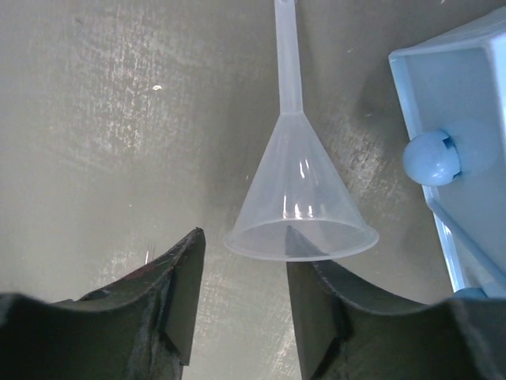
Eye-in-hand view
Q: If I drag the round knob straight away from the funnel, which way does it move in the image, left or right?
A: right
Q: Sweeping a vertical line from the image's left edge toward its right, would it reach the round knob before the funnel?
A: no
